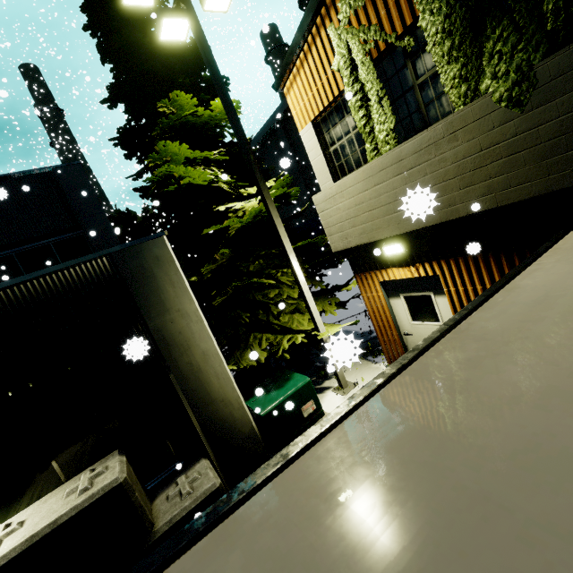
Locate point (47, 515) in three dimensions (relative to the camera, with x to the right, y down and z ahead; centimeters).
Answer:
(-307, 294, 368)

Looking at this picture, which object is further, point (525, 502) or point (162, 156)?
point (162, 156)

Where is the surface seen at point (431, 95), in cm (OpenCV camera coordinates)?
(232, -305, 458)

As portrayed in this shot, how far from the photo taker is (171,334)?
17.2ft

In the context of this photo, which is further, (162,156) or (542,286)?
(162,156)

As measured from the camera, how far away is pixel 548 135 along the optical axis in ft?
11.5

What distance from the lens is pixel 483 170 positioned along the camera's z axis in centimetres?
417

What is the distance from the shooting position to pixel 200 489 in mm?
4488

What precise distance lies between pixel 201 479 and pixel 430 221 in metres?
5.86

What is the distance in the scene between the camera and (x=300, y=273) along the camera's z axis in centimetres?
700

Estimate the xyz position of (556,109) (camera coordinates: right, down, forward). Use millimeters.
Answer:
(3174, -2079, 3369)

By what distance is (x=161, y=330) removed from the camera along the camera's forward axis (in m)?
5.16

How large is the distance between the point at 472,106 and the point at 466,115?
0.38ft

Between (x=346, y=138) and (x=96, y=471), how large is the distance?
7.36 meters

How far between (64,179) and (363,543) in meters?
14.5

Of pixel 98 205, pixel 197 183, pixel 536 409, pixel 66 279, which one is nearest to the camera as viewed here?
pixel 536 409

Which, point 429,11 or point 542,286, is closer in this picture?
point 542,286

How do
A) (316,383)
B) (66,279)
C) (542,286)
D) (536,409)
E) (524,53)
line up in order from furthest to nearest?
1. (316,383)
2. (66,279)
3. (524,53)
4. (542,286)
5. (536,409)

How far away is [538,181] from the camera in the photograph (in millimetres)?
3750

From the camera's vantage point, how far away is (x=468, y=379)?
1.04 metres

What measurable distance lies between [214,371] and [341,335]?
4890 mm

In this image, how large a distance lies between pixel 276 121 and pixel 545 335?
31.8 metres

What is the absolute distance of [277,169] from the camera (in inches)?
1291
